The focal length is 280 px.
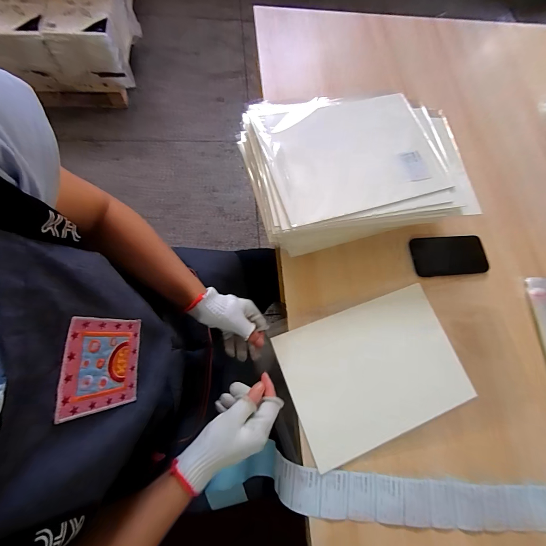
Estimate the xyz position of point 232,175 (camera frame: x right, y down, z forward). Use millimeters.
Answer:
(-207, -494, 1421)

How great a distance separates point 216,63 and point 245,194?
830mm

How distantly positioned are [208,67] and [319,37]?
1140mm

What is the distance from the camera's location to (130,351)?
28.4 cm

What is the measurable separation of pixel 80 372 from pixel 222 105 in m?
1.668

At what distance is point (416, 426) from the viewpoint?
0.447 m

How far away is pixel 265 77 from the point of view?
28.72 inches

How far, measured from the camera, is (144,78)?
149.1 cm

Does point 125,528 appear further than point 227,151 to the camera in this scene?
No

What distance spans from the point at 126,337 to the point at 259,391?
0.197 m

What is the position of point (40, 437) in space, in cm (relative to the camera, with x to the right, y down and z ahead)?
(-16.6, 11.8, 20.1)

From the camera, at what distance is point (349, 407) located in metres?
0.458

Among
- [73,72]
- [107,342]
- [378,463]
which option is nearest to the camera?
[107,342]

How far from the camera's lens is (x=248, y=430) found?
0.349 m

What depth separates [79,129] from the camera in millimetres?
1379

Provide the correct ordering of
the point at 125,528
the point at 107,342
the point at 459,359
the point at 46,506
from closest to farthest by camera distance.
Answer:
1. the point at 46,506
2. the point at 107,342
3. the point at 125,528
4. the point at 459,359

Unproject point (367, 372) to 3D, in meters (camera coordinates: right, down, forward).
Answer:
(0.161, 0.171, 0.480)

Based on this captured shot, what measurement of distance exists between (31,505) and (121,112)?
5.684 feet

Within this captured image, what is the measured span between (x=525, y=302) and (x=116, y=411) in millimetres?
681

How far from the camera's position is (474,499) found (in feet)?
1.363

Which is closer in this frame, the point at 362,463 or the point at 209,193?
the point at 362,463

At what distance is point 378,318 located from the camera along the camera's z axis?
496 mm
